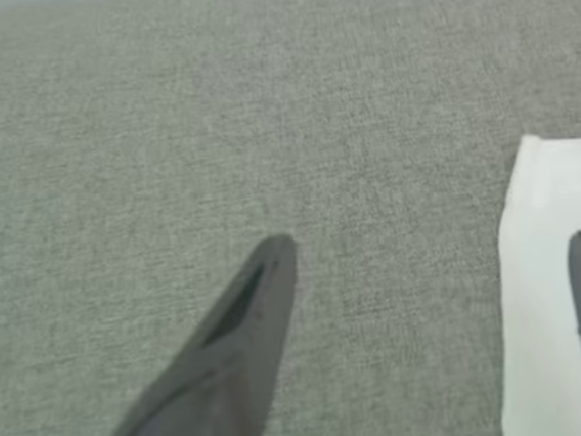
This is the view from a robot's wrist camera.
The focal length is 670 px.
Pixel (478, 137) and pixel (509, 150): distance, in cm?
approx 0.9 cm
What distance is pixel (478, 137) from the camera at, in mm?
179 mm or so.
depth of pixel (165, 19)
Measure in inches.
Approximately 9.6 in.
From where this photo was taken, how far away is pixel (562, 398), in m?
I'd estimate 0.137 m.
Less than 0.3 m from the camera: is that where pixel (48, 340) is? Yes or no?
yes
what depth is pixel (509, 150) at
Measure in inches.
The camera is 6.9 in from pixel (509, 150).
